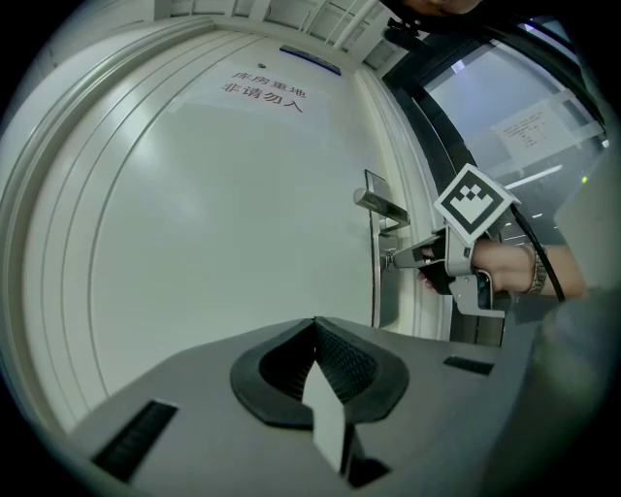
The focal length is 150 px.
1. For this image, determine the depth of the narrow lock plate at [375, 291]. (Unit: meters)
about 0.242 m
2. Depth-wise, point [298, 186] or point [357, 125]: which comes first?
point [298, 186]
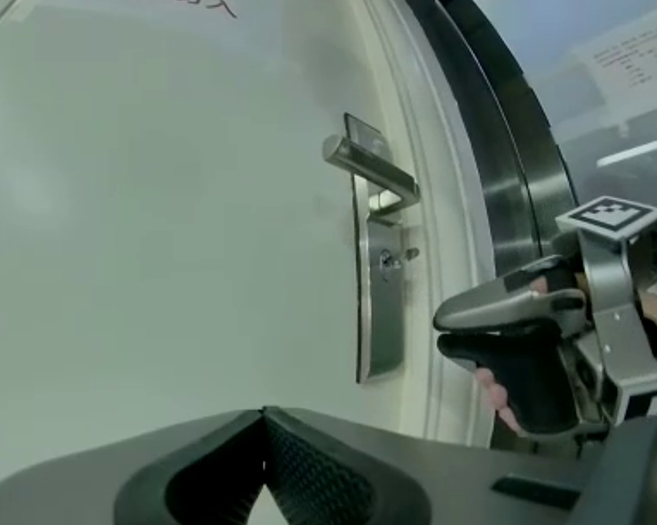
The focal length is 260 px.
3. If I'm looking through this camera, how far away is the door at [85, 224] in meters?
about 0.126 m
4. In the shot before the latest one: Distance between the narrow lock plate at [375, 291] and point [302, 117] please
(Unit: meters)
about 0.374 m
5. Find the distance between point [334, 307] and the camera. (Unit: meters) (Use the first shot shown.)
about 0.205 m
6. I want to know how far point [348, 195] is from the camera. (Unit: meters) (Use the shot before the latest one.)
about 0.257 m
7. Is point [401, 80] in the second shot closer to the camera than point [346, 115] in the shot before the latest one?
no
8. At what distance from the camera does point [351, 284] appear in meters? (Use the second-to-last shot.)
about 0.225 m
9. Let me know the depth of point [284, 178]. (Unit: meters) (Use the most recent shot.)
about 0.244 m
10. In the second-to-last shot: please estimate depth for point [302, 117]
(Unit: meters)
about 0.248 m
